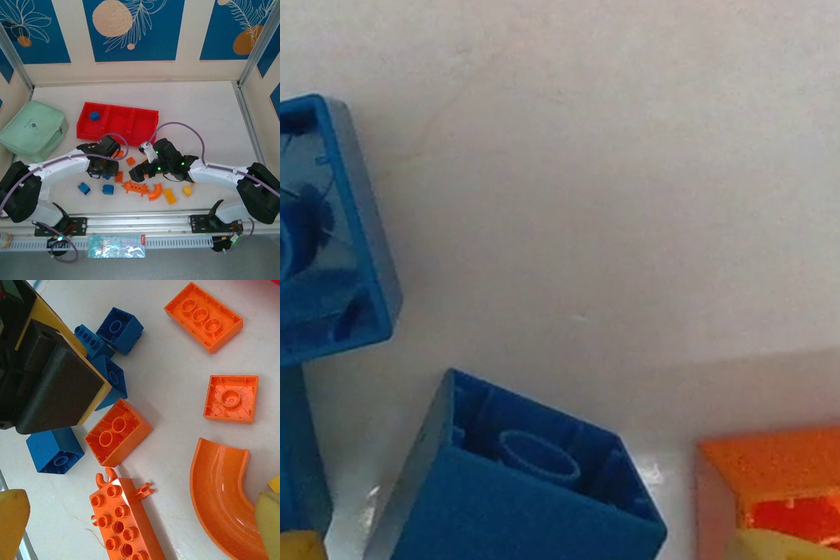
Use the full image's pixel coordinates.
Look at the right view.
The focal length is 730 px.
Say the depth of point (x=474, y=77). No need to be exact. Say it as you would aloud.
Eleven centimetres
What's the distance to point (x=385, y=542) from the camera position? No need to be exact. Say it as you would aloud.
Ten centimetres
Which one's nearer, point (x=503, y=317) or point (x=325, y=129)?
Point (x=325, y=129)
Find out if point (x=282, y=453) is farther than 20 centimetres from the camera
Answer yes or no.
No
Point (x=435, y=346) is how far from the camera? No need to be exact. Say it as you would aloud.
Twelve centimetres
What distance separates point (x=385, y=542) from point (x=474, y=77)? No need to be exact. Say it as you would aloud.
Seven centimetres
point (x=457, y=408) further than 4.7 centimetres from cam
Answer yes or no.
Yes
